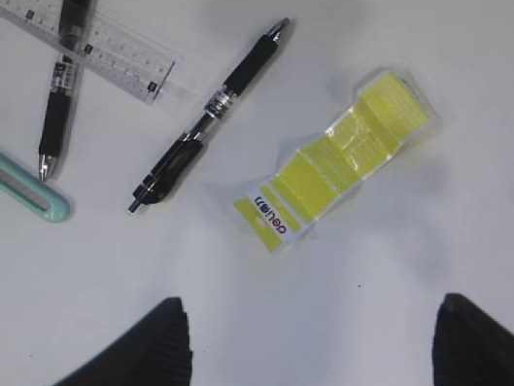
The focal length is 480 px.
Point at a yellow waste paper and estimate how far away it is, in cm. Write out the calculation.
Pixel: (390, 113)
Edge pixels: (317, 140), (357, 185)
Size in pixels = √((357 − 317)² + (185 − 140)²) = 60 px
Actual size ≈ 3.5 cm
Distance from the camera = focal length × actual size ÷ size in pixels = 480 × 3.5 ÷ 60 = 28.0 cm
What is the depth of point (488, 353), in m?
0.088
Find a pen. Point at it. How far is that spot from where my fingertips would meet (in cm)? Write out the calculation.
Where the fingertips would meet: pixel (308, 309), depth ≈ 12.1 cm
Pen: pixel (162, 178), depth ≈ 28.3 cm
Forward = object depth − fingertip depth = 28.3 − 12.1 = 16.2 cm
Right of the fingertips ≈ -8.8 cm
Down from the fingertips ≈ -4.4 cm
Distance = √(forward² + right² + down²) = √(16.2² + (-8.8)² + (-4.4)²) = 19.0 cm
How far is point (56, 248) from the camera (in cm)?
29.6
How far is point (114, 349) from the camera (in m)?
0.091
